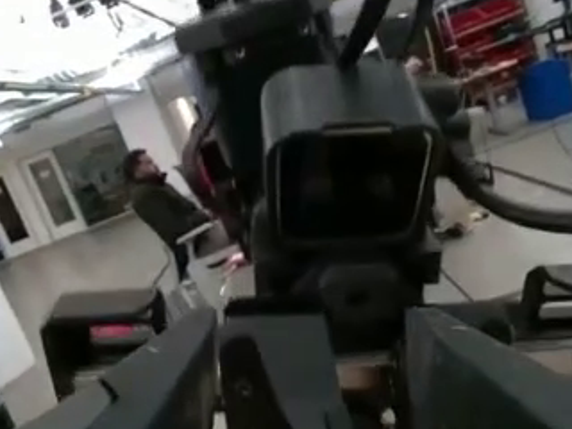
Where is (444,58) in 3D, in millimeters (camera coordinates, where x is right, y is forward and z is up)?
(1399, 5252, 1385)

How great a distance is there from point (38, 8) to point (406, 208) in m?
5.020

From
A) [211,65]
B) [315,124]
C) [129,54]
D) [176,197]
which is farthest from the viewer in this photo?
[129,54]

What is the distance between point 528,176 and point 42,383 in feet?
12.791

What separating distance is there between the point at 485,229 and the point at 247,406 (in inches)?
159.85

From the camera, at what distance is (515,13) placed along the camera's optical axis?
16.703ft

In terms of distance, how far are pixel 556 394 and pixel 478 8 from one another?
18.289 feet

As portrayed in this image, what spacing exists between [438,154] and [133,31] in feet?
17.267

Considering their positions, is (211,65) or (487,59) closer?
(211,65)

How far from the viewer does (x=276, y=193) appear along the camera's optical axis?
172 mm

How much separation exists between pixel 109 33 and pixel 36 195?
1.535 metres

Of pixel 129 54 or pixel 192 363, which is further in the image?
pixel 129 54

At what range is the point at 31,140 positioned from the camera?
4.872 meters

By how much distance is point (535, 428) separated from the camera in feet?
0.216

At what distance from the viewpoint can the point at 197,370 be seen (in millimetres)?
83

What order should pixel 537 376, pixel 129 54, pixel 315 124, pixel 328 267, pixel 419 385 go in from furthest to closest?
pixel 129 54, pixel 328 267, pixel 315 124, pixel 419 385, pixel 537 376

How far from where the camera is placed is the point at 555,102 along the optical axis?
17.640 ft

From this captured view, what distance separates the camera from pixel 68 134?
496.8cm

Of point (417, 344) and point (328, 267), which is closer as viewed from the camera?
point (417, 344)

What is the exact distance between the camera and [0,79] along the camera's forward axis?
14.682 ft

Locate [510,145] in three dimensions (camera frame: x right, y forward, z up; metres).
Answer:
(2.096, 5.542, 0.640)

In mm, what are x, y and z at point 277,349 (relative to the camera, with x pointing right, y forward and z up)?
(-2, 153, -36)

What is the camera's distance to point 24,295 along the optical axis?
185.82 inches
